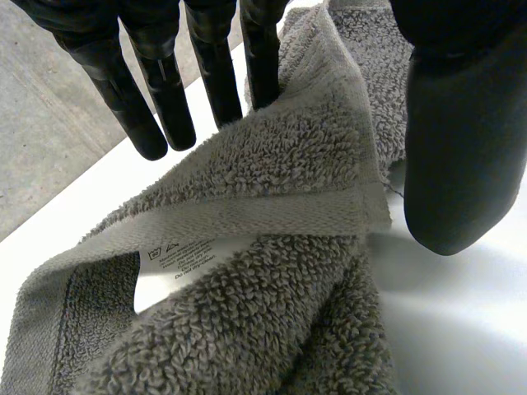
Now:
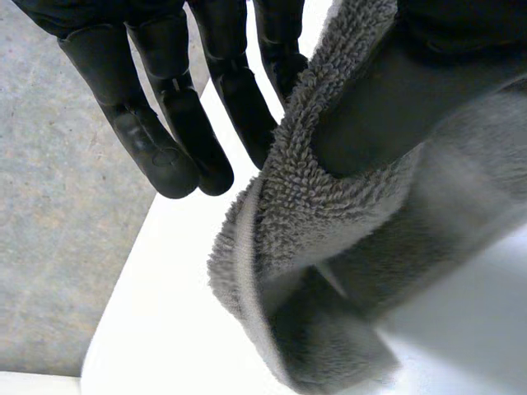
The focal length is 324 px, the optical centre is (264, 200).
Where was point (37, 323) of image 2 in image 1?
out of view
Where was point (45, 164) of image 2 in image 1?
out of view
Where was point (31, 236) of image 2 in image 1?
out of view
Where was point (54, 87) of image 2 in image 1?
out of view
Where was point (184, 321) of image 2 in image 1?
out of view
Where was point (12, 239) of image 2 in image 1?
out of view
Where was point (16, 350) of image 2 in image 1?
out of view
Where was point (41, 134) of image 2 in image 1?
out of view
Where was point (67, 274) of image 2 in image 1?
out of view
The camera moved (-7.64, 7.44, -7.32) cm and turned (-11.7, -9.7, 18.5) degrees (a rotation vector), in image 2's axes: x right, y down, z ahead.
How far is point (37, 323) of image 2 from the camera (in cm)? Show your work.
Match in image 1: out of view, so can't triangulate
Estimated depth: about 56.2 cm
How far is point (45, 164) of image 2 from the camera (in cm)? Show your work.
Match in image 1: out of view, so can't triangulate
Estimated depth: about 54.5 cm
